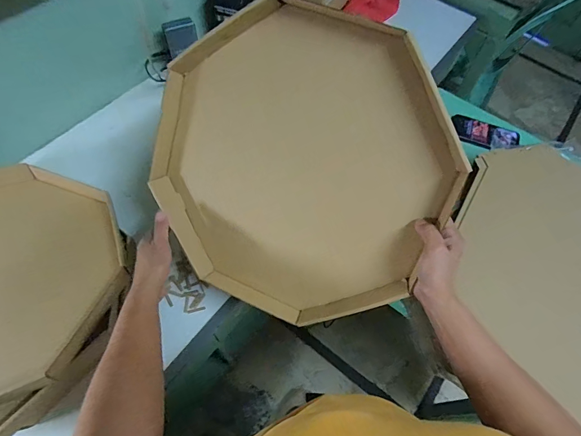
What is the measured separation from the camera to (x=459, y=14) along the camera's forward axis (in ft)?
3.811

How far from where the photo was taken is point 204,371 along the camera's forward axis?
3.885 ft

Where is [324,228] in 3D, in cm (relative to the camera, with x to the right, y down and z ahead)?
(5.3, 1.6, 54.4)

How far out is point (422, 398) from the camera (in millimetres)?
1159

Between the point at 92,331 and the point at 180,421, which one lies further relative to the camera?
the point at 180,421

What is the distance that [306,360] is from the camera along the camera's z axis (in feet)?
4.174

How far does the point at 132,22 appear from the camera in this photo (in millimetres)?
798

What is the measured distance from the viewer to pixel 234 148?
1.793 ft

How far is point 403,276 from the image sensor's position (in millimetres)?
490

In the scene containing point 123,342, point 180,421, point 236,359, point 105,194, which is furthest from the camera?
point 236,359

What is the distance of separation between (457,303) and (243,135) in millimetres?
374

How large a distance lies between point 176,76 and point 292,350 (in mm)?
1040

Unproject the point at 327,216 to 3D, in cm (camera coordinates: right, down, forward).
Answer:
(5.7, -0.2, 54.0)

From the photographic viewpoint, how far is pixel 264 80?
1.638 ft

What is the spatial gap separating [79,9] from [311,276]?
0.736m

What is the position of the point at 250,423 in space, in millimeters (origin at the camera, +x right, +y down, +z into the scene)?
(-131, 675, 1171)

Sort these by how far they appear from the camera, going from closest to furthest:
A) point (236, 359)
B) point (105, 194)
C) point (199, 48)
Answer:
1. point (199, 48)
2. point (105, 194)
3. point (236, 359)

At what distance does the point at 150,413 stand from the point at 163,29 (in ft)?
2.598

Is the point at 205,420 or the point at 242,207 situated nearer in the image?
the point at 242,207

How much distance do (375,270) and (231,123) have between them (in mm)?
305

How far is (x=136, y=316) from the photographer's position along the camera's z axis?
16.56 inches

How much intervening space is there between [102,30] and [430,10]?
3.465ft

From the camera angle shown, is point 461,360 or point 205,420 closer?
point 461,360
